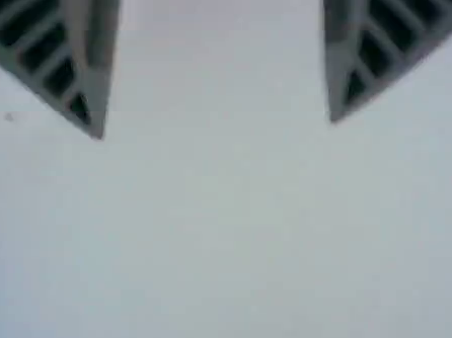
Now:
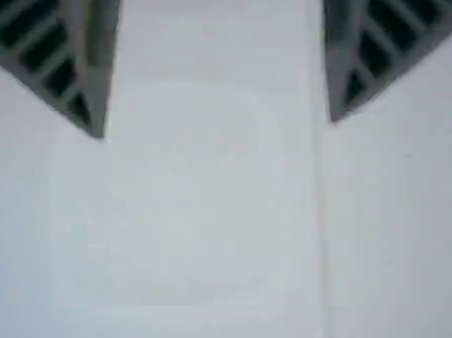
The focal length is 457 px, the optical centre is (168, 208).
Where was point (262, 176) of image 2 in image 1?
out of view
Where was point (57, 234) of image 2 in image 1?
[208, 229]
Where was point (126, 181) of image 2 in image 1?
[312, 198]
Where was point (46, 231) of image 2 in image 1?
[197, 221]
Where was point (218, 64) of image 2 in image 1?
out of view
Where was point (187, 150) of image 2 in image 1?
[399, 188]
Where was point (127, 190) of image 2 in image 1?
[309, 209]
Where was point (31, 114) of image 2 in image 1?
[237, 88]
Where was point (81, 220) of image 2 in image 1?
[243, 223]
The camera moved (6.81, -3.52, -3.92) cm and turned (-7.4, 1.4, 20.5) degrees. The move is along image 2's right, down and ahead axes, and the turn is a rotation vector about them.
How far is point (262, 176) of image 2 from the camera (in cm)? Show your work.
In image 1: out of view, so can't triangulate
Depth by eye ≈ 22.7 cm
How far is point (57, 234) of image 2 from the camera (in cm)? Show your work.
In image 1: (208, 229)
Lens distortion: small
Without the rotation = (208, 229) rotated by (7.4, -1.4, -20.5) degrees = (191, 158)
Disparity in x = 191 − 57 = 134 px
Pixels from centre = 191 − 168 = 23 px
Depth = (focal length × move right − pixels from centre × move ahead) ÷ disparity = (457 × 6.81 − 23 × (-3.92)) ÷ 134 = (3112.17 − (-90.16)) ÷ 134 = 3202.33 ÷ 134 = 23.9 cm
